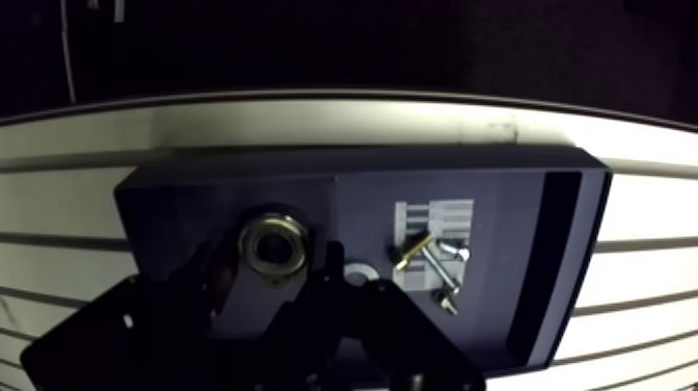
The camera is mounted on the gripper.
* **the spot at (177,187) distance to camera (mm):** 170
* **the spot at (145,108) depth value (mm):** 159
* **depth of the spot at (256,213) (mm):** 173
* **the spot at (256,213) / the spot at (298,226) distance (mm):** 20
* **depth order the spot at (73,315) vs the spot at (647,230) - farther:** spot at (647,230)
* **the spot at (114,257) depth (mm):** 197
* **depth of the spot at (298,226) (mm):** 173
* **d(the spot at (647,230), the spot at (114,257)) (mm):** 312
